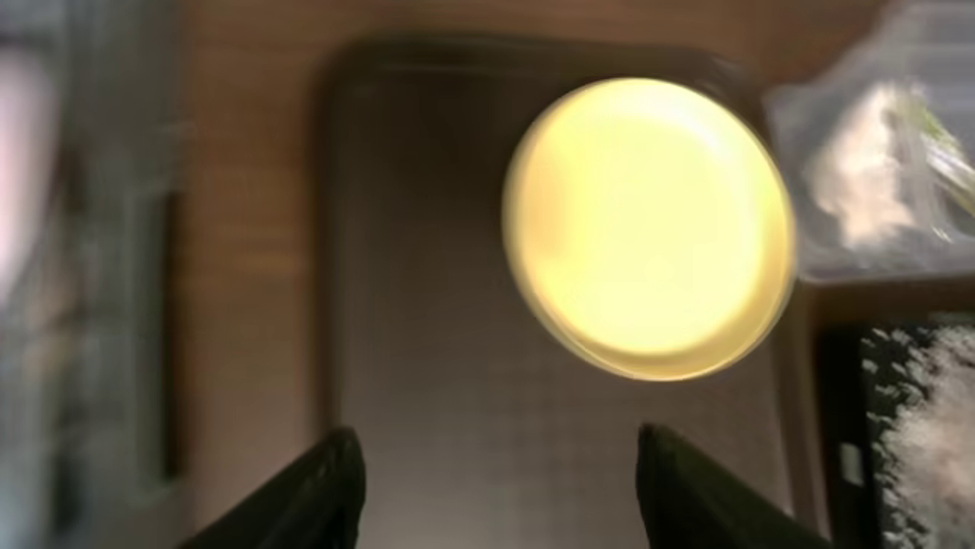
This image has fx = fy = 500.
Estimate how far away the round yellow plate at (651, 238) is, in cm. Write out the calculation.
True span ≈ 18.3 cm
Edges: (648, 80), (648, 378)
Apparent span = 378 − 80 = 298 px
Distance = focal length × true span / apparent span = 500 × 18.3 / 298 = 30.7 cm
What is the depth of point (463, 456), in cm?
27.6
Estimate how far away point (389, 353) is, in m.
0.276
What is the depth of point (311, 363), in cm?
26.9
